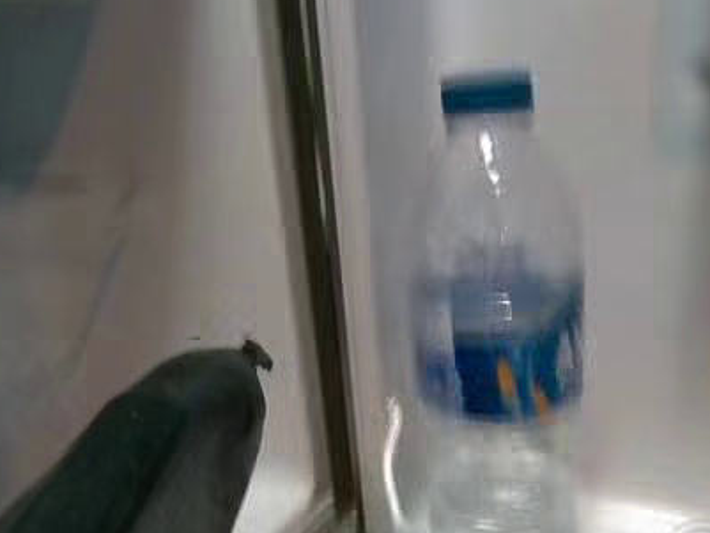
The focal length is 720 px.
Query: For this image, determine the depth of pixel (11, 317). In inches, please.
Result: 17
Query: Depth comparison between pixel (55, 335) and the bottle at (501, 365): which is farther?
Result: pixel (55, 335)
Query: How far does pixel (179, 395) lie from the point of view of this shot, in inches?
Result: 3
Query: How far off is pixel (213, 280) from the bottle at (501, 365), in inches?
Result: 9
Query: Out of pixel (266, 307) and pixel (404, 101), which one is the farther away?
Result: pixel (266, 307)
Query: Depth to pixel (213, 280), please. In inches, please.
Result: 16
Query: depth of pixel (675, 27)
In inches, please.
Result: 12
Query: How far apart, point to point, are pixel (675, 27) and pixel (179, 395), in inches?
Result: 12
